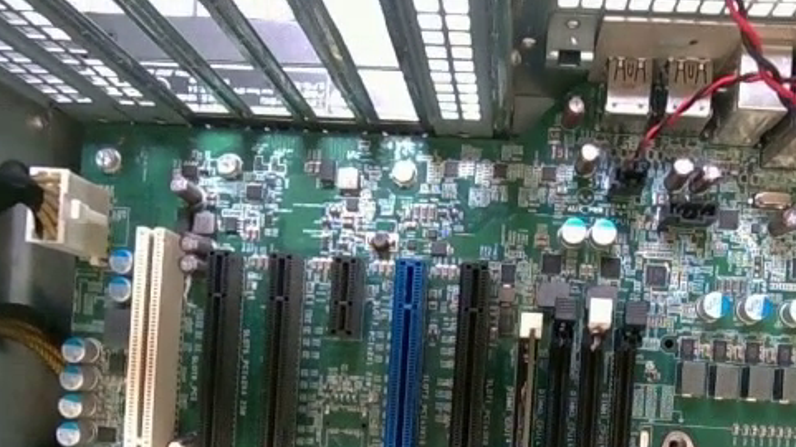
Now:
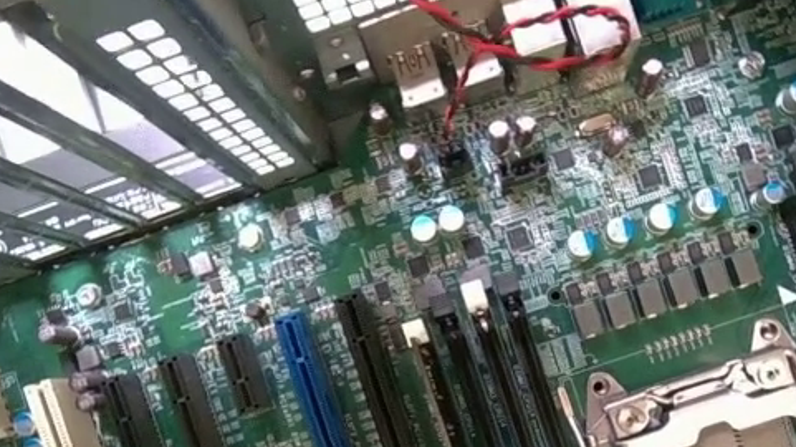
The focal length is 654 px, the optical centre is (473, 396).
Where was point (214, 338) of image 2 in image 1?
[330, 253]
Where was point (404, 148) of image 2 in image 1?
[587, 148]
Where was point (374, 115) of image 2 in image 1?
[572, 106]
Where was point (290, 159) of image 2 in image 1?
[477, 115]
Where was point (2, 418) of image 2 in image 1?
[100, 246]
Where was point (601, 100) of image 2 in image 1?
[786, 178]
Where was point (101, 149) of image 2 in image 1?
[325, 33]
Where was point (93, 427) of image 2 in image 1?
[182, 290]
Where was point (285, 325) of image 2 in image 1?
[407, 267]
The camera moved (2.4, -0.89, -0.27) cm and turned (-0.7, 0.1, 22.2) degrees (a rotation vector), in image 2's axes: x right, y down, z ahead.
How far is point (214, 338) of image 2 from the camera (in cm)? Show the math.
In image 1: (330, 253)
Lens distortion: small
With the camera's turn undone = (330, 253) rotated by (0.7, -0.1, -22.2) degrees = (283, 310)
Disparity in x = 283 − 214 = 69 px
Pixels from centre = 283 − 473 = -190 px
Depth = (focal length × move right − pixels from centre × move ahead) / disparity = (654 × 2.4 − (-190) × (-0.27)) / 69 = (1569.6 − 51.3) / 69 = 1518.3 / 69 = 22.0 cm
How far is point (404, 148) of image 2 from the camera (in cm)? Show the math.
In image 1: (587, 148)
Lens distortion: small
With the camera's turn undone = (587, 148) rotated by (0.7, -0.1, -22.2) degrees = (482, 114)
Disparity in x = 482 − 404 = 78 px
Pixels from centre = 482 − 473 = 9 px
Depth = (focal length × move right − pixels from centre × move ahead) / disparity = (654 × 2.4 − 9 × (-0.27)) / 78 = (1569.6 − (-2.43)) / 78 = 1572.03 / 78 = 20.2 cm
